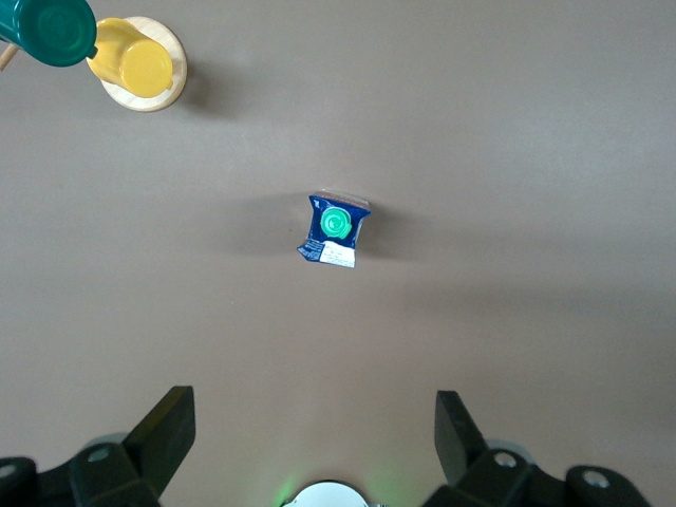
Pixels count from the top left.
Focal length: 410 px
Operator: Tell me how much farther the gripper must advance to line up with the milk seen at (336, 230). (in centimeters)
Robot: 29.0
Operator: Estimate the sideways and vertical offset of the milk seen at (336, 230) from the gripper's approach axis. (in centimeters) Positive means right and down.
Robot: (0.4, -6.7)
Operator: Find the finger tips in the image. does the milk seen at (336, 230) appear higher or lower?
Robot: higher
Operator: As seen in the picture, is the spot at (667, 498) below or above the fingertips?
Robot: below
